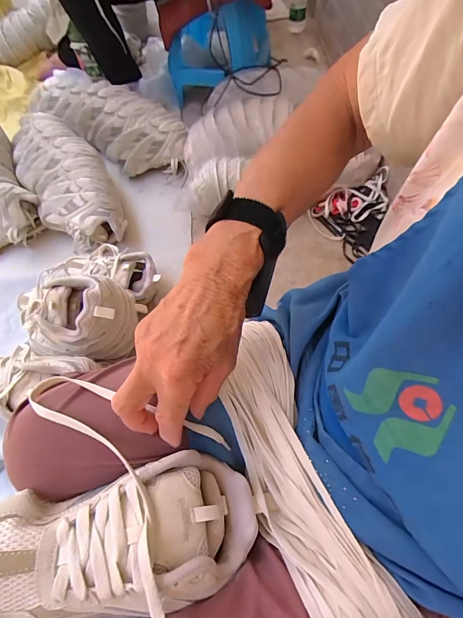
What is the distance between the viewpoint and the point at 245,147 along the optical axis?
0.999 metres

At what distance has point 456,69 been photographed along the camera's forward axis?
0.209 meters

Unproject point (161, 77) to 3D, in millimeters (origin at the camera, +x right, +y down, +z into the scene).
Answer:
(-230, -760, 1277)

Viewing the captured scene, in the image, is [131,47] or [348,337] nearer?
[348,337]

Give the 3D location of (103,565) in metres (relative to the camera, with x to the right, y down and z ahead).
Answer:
(-0.083, 0.168, 0.208)

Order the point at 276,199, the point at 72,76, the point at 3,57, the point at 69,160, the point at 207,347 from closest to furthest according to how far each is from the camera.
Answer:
the point at 207,347 < the point at 276,199 < the point at 69,160 < the point at 72,76 < the point at 3,57

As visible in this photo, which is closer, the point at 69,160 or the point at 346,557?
the point at 346,557

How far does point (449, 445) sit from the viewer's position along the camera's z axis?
0.672 ft

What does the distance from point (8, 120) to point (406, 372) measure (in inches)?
62.45

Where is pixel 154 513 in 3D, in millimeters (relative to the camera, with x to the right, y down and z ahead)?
(-54, 145, 229)

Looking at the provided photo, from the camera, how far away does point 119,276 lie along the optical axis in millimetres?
772

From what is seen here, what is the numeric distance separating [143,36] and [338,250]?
4.480ft

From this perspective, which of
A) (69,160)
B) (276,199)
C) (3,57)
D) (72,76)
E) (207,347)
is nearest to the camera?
(207,347)

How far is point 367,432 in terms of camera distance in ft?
0.789

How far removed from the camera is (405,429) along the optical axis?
0.739 feet

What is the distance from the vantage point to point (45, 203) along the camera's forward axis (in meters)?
0.956

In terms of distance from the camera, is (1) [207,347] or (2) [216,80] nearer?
(1) [207,347]

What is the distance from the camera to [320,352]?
1.066ft

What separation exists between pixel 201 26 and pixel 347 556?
168.9 centimetres

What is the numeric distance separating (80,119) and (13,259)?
0.478m

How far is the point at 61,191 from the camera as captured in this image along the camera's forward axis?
3.168ft

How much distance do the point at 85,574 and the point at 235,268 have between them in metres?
0.225

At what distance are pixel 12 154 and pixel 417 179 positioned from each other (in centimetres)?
122.8
